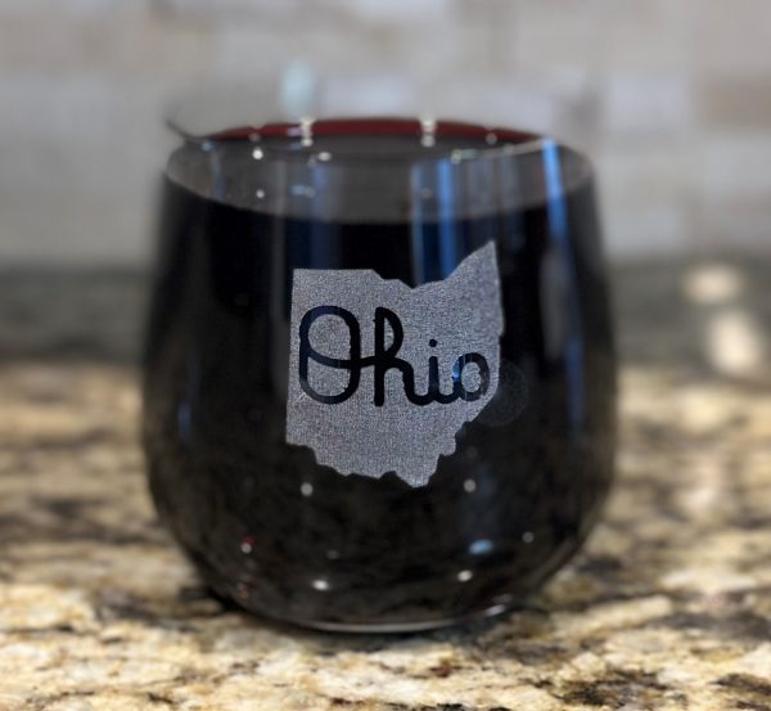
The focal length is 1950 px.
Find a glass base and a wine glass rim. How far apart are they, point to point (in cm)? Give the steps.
Glass base: at (405, 625), depth ≈ 39.2 cm
Wine glass rim: at (378, 127), depth ≈ 42.0 cm
Gap in the image plane ≈ 10.4 cm
Depth gap = 42.0 - 39.2 = 2.8 cm
Total distance = √(gap in the image plane² + depth gap²) = √(10.4² + 2.8²) = 10.8 cm
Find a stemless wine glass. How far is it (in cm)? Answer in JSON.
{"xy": [379, 369], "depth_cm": 36.2}
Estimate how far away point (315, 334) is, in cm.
36.2
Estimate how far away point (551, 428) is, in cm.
38.8
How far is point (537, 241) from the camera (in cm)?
38.2
